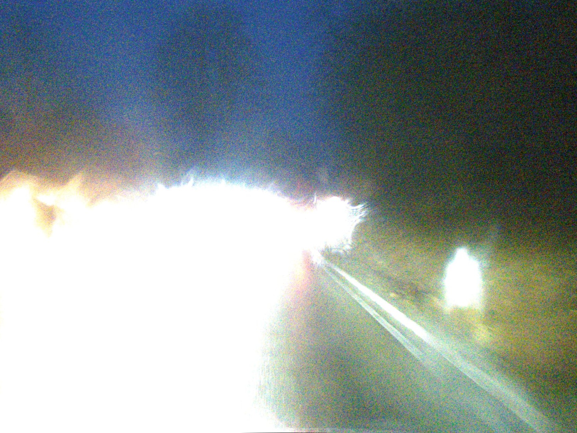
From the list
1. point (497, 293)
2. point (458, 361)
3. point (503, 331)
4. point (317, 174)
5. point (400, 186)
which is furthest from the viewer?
point (317, 174)

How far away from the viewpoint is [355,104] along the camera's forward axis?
2747 cm

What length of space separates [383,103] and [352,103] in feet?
9.67

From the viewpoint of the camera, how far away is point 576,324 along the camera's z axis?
6.94 meters

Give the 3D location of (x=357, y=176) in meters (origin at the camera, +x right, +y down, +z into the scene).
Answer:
(3.91, -2.16, 33.13)

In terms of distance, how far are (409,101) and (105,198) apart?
16.0 meters

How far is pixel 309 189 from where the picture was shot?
33334 mm

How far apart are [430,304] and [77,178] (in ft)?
98.6

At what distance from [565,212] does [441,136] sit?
10871 millimetres

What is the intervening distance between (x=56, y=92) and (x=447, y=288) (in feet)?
108

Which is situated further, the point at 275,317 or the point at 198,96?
the point at 198,96

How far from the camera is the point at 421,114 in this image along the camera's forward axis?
23.0 meters

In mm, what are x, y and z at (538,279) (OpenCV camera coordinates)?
(3954, 955, 9231)

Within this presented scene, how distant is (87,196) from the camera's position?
11039mm

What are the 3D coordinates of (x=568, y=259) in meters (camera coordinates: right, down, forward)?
(4.55, 0.67, 9.48)

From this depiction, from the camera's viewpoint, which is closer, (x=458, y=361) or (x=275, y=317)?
(x=458, y=361)

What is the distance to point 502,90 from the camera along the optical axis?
1647 centimetres

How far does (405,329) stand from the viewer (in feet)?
27.4

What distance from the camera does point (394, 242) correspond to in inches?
814

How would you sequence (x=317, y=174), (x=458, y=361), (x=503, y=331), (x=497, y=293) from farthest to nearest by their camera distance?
(x=317, y=174) → (x=497, y=293) → (x=503, y=331) → (x=458, y=361)

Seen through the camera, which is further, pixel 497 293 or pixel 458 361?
pixel 497 293

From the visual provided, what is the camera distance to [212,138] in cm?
6995

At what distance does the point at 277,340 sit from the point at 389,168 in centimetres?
2643
